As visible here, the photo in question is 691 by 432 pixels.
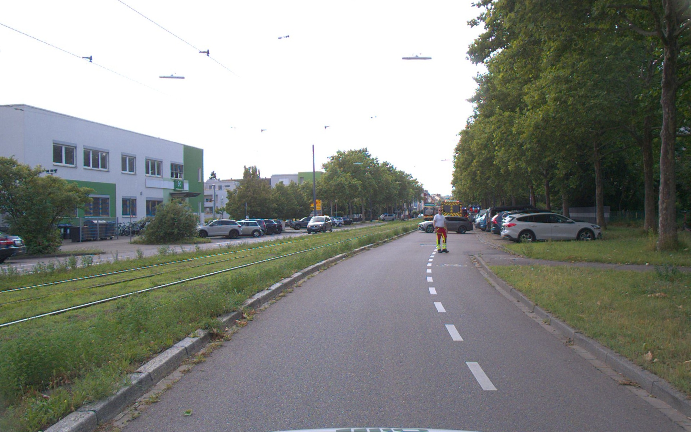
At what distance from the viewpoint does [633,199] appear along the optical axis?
2058 inches

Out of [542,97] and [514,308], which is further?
[542,97]

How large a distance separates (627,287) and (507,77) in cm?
646

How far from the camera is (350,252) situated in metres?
20.7

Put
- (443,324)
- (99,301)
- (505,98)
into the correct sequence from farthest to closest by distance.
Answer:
(505,98) → (99,301) → (443,324)

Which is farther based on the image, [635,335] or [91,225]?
[91,225]

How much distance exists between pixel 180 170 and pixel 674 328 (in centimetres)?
6247

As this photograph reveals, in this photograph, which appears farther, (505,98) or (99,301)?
(505,98)

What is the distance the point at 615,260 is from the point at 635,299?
7783mm

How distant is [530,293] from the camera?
9890mm

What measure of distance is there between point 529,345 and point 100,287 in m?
10.0

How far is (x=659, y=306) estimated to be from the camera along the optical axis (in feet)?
26.6

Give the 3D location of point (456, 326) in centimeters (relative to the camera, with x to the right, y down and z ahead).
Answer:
(141, 146, 781)

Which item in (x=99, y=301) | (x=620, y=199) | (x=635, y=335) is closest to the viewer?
(x=635, y=335)

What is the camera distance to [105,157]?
50.8 m

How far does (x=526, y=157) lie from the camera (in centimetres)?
2829

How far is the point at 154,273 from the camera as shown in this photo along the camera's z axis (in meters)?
16.6

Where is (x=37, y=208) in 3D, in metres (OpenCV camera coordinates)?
(-15.07, -0.16, 27.90)

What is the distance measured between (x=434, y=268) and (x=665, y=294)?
295 inches

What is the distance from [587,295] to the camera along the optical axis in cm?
937

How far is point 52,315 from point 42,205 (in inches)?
855

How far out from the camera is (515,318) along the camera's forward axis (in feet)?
27.3

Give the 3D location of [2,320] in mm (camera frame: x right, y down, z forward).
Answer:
(-5388, 1595, 8982)
